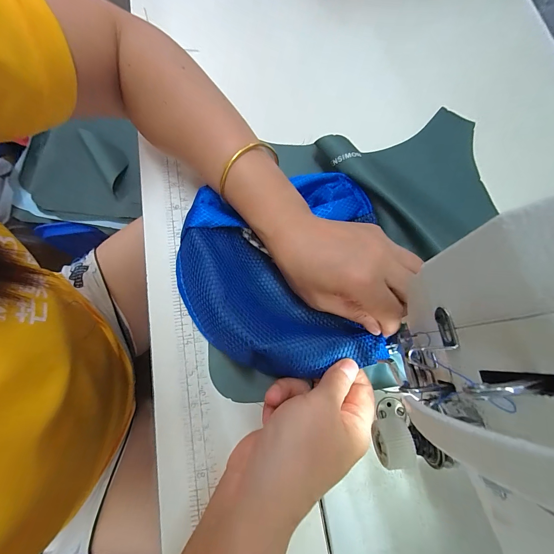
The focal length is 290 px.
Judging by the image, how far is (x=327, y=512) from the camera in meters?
0.221

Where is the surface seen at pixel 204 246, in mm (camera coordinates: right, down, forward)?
(-63, -26, 248)

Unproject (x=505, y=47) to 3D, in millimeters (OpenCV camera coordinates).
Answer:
(296, -298, 370)

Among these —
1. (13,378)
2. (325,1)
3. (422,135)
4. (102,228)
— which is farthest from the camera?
(102,228)

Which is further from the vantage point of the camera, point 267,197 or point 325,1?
point 325,1

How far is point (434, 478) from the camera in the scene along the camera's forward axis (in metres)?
0.224

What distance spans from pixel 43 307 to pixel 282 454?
0.633ft

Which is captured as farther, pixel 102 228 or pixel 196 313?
pixel 102 228

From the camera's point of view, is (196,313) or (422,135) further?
(422,135)

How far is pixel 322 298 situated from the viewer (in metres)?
0.220

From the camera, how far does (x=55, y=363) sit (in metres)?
0.205

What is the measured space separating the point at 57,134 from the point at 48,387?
0.595 metres

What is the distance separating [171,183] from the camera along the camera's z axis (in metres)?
0.294

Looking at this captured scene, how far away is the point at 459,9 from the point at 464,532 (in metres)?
0.576

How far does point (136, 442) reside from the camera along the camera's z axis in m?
0.438

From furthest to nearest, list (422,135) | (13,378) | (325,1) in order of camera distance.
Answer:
(325,1), (422,135), (13,378)

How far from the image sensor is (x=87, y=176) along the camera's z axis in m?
0.577

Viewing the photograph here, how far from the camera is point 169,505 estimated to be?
217 mm

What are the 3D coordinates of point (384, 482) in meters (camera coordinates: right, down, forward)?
(0.085, 0.162, 0.225)

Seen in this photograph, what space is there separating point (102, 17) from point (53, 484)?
35.2cm

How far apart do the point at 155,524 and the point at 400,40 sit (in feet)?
2.400

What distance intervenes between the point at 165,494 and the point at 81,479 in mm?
119

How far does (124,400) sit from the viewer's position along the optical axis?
0.384 m
